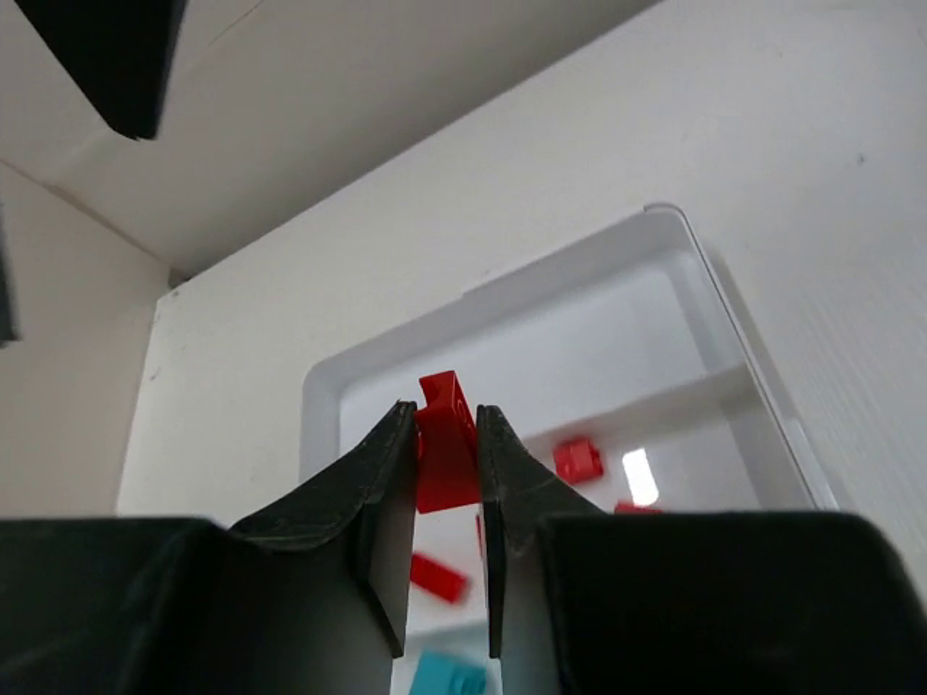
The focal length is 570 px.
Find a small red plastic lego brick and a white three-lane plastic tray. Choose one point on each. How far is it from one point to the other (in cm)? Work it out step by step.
Small red plastic lego brick: pixel (577, 459), depth ≈ 28.8 cm
White three-lane plastic tray: pixel (613, 340), depth ≈ 32.2 cm
Gap across the image ≈ 6.7 cm
Depth gap = 32.2 − 28.8 = 3.4 cm
Total distance = √(gap across the image² + depth gap²) = √(6.7² + 3.4²) = 7.5 cm
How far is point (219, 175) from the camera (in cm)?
56.4
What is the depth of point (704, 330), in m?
0.299
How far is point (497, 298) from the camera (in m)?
0.352
